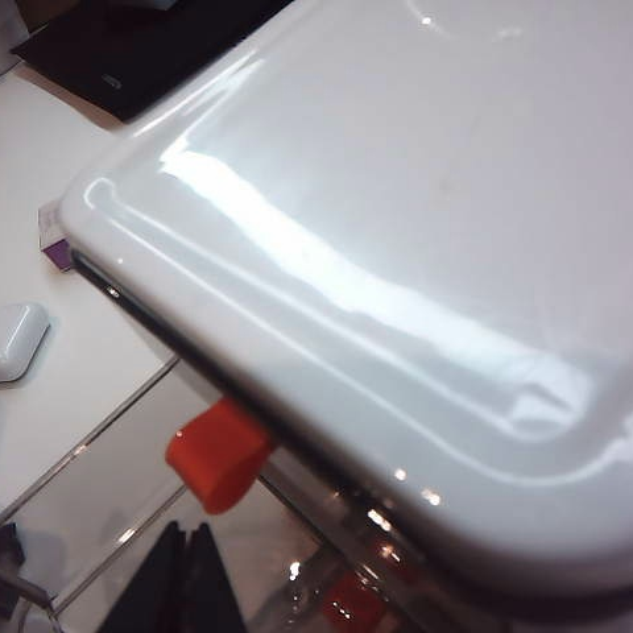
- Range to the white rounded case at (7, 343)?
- Estimated at 14.1 in.
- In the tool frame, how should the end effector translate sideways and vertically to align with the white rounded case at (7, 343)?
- You'd move 5.5 in left and 4.8 in down.
